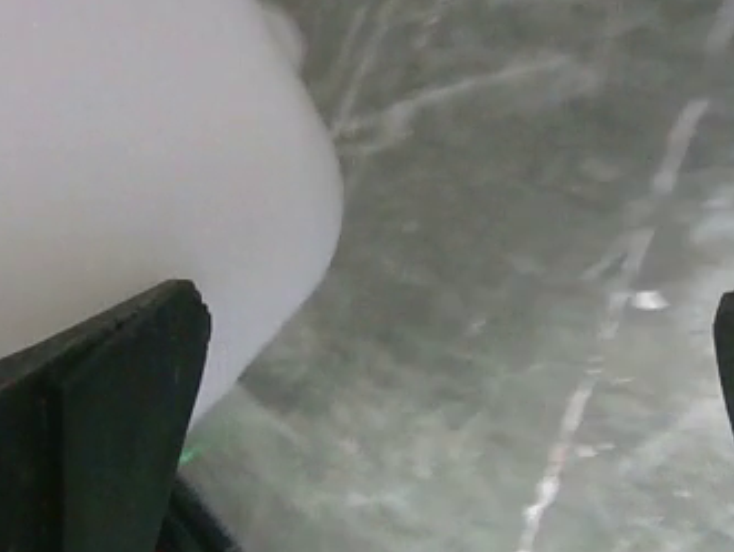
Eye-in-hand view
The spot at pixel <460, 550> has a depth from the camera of 0.35 meters.
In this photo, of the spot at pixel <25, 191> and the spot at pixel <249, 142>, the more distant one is the spot at pixel <249, 142>.
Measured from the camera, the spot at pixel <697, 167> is 0.24 meters away.
